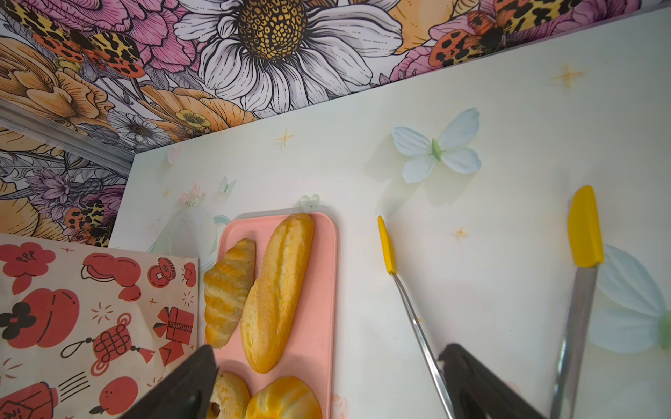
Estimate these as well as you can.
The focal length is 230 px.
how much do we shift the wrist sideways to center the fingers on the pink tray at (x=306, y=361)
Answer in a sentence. To line the gripper up with the pink tray, it needs to move 0.031 m left.
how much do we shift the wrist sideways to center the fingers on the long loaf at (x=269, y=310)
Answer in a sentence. To line the gripper up with the long loaf at (x=269, y=310), it needs to move 0.078 m left.
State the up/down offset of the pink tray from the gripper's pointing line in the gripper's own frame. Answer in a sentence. On the wrist cam picture, the pink tray is away from where the fingers aim, vertically, by 0.198 m down.
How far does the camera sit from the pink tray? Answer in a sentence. The distance between the lens and the pink tray is 0.300 m.
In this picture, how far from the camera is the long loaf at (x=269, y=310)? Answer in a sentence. The distance from the camera to the long loaf at (x=269, y=310) is 0.296 m.
